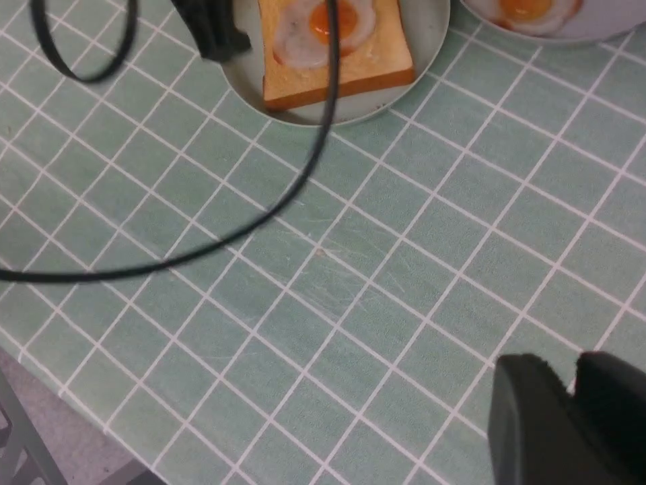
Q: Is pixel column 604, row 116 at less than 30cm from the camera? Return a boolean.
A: false
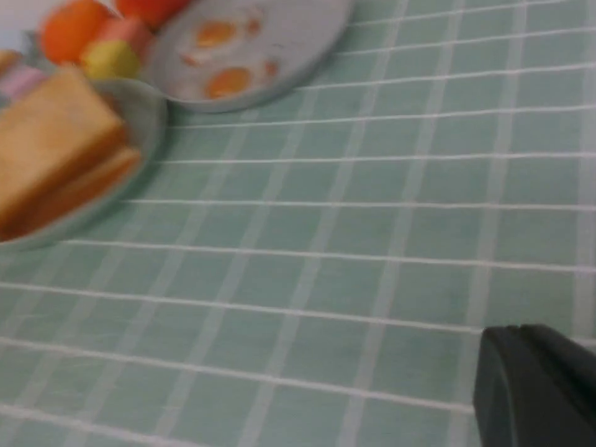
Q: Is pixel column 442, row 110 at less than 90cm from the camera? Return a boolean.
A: true
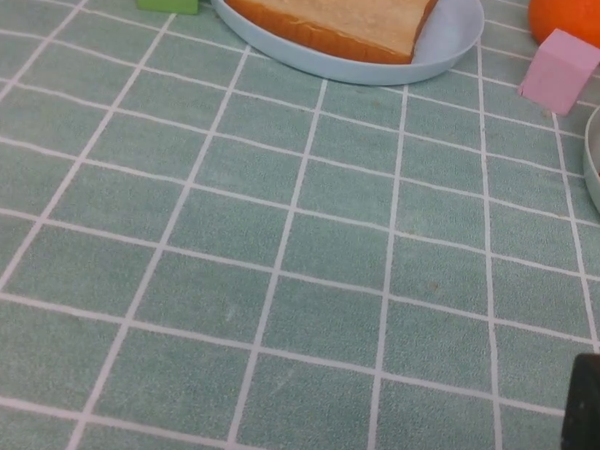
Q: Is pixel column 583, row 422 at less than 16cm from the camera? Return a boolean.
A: true
